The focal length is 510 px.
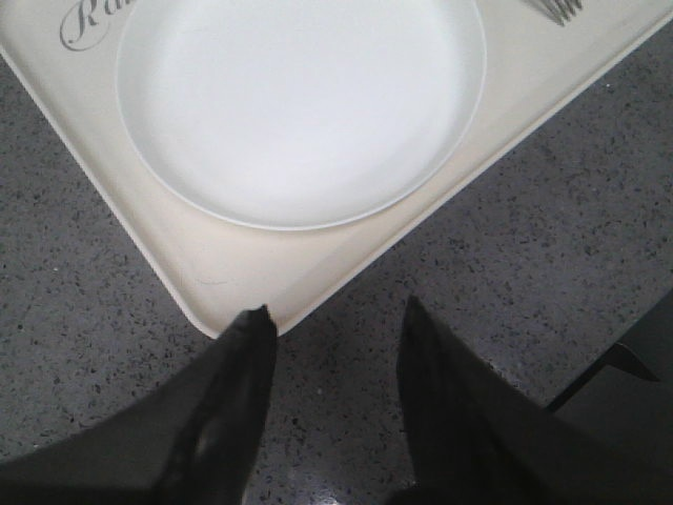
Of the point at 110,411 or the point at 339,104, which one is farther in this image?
the point at 339,104

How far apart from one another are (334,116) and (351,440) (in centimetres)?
15.5

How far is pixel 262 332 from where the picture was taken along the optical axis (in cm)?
11.6

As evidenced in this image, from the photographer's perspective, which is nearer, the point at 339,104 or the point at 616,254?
the point at 616,254

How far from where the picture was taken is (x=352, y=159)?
25.9 centimetres

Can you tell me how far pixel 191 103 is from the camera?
0.907 feet

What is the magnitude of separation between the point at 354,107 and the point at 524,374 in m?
0.150

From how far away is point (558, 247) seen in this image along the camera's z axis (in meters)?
0.239

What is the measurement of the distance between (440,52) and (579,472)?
24.1cm

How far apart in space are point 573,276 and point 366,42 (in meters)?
0.158

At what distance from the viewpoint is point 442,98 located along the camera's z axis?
26.3 centimetres

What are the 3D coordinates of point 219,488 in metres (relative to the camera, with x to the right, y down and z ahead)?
(-0.019, 0.041, 0.083)

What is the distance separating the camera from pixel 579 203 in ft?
0.804

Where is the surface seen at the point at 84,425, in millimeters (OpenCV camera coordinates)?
(-112, 87, 231)

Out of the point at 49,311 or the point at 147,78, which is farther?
the point at 147,78

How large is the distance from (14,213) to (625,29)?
0.330 m

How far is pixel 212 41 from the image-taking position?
28.8cm

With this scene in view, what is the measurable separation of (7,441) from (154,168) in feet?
0.456

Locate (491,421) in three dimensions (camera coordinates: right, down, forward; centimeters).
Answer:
(2.2, 2.8, 7.5)

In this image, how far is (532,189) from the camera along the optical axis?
24.9cm

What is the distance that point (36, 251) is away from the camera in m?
0.260
